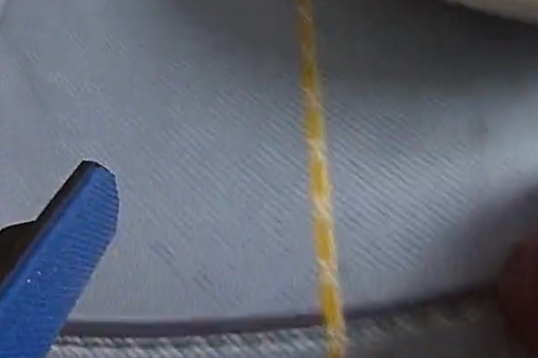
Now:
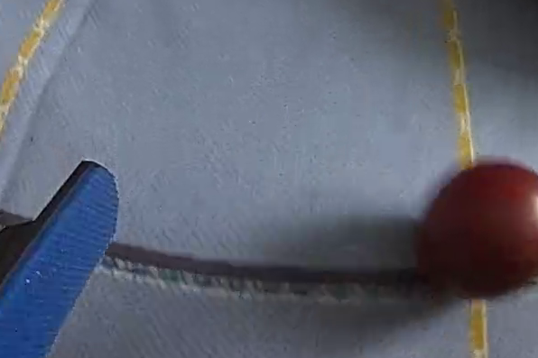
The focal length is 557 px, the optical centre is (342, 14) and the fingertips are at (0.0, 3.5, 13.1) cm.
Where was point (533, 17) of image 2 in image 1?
[405, 13]
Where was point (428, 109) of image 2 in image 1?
[280, 140]
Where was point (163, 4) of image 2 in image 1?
[34, 76]
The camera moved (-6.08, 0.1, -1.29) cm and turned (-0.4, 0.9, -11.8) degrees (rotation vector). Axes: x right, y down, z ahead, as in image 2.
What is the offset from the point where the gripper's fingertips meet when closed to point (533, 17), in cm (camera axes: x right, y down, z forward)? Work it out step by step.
Same point in image 1: (405, 13)
Lens distortion: small
Corrected for the turn = (405, 13) rotated by (0.4, -0.9, 11.8) degrees = (395, 21)
Shift in x = 395 − 533 = -138 px
Pixels from centre = 395 − 342 = 53 px
Depth = (focal length × move right − pixels from centre × move ahead) / shift = (557 × (-6.08) − 53 × (-1.29)) / (-138) = (-3386.56 − (-68.37)) / (-138) = -3318.19 / (-138) = 24.0 cm
Right of the camera ≈ 8.6 cm
Down from the camera ≈ 0.2 cm
From the fingertips = (right, down, depth) − fingertips = (8.6, 0.2, 24.0) − (0.0, 3.5, 13.1) = (8.6, -3.3, 10.9) cm
Between the fingers? no
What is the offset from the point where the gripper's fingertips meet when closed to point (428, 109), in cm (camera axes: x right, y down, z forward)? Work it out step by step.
Same point in image 1: (280, 140)
Lens distortion: small
Corrected for the turn = (280, 140) rotated by (0.4, -0.9, 11.8) degrees = (247, 120)
Shift in x = 247 − 428 = -181 px
Pixels from centre = 247 − 342 = -95 px
Depth = (focal length × move right − pixels from centre × move ahead) / shift = (557 × (-6.08) − (-95) × (-1.29)) / (-181) = (-3386.56 − 122.55) / (-181) = -3509.11 / (-181) = 19.4 cm
Right of the camera = (x − centre x) × depth / focal length = (428 − 342) × 19.4 / 557 = 3.0 cm
Down from the camera = (y − centre y) × depth / focal length = (109 − 14) × 19.4 / 557 = 3.3 cm
From the fingertips = (right, down, depth) − fingertips = (3.0, 3.3, 19.4) − (0.0, 3.5, 13.1) = (3.0, -0.2, 6.3) cm
Between the fingers? no
